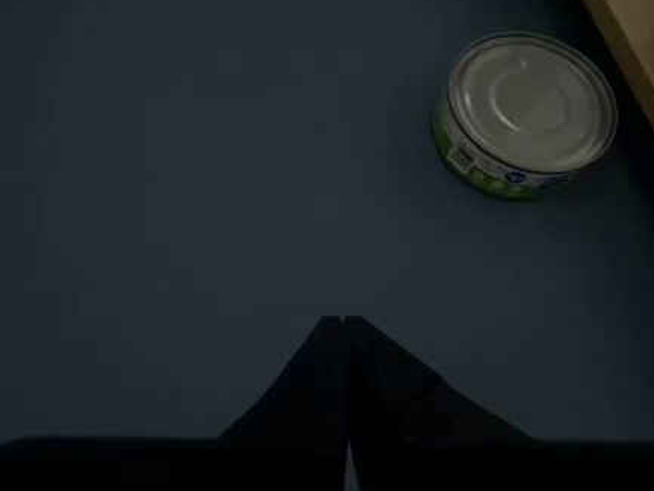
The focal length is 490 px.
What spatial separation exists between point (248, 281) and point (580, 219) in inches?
7.05

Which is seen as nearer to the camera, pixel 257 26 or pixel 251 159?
pixel 251 159

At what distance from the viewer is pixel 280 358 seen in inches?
8.93

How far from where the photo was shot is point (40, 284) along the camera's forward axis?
0.23m

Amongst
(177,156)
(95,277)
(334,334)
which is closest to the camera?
(334,334)

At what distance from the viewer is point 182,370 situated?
0.722ft

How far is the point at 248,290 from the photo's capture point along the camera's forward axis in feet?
0.78

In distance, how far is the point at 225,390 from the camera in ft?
0.72

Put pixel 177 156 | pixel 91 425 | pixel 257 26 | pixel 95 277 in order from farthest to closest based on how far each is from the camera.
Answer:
pixel 257 26, pixel 177 156, pixel 95 277, pixel 91 425

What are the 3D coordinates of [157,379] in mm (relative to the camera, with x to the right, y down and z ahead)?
(-77, 61, 217)

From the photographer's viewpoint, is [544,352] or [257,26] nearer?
[544,352]

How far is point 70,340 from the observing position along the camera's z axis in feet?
0.72

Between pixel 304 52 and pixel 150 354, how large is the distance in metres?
0.20

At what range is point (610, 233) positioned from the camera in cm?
26.9

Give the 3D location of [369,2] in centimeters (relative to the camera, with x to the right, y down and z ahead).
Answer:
(2.6, -15.6, 31.8)

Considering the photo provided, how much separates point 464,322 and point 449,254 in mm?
35

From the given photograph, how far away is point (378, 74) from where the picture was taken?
0.30 m

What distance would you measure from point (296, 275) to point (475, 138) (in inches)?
4.28

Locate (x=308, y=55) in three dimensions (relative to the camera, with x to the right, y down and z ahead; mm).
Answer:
(-12, -114, 297)

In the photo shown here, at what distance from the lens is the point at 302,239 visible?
251 mm

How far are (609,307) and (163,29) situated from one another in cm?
29.3

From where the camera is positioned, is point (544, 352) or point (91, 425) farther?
point (544, 352)

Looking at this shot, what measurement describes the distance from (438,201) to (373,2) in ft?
0.48
